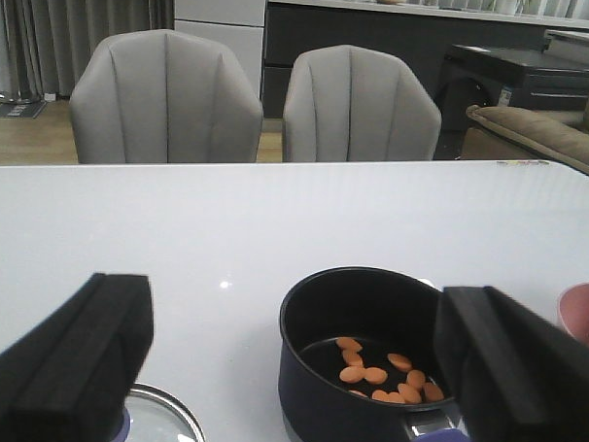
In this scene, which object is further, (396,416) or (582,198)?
(582,198)

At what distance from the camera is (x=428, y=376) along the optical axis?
46.3 centimetres

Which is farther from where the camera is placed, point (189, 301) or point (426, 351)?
point (189, 301)

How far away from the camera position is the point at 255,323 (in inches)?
20.47

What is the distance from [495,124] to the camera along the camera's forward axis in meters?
1.794

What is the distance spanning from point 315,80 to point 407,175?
0.541 metres

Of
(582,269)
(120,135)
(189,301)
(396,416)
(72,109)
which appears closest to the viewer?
(396,416)

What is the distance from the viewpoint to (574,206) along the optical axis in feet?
2.918

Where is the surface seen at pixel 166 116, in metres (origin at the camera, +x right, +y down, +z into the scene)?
(-0.361, -0.297, 1.340)

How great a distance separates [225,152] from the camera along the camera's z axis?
1.338 metres

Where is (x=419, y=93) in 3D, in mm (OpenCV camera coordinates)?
(366, -373, 1384)

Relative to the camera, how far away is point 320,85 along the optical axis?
4.495ft

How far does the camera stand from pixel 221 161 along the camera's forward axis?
4.442 feet

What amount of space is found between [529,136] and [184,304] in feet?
4.979

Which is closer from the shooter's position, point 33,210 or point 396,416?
point 396,416

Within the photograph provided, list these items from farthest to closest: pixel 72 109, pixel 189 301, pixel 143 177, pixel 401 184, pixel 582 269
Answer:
pixel 72 109 > pixel 401 184 > pixel 143 177 > pixel 582 269 > pixel 189 301

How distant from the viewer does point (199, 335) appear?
0.499m

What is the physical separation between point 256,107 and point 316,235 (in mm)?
677

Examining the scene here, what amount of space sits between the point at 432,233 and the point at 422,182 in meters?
0.207

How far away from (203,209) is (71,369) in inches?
26.75

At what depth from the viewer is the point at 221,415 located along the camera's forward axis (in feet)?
1.373

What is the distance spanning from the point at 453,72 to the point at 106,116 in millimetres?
1749

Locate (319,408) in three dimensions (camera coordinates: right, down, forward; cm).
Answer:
(1.9, 14.0, 36.4)
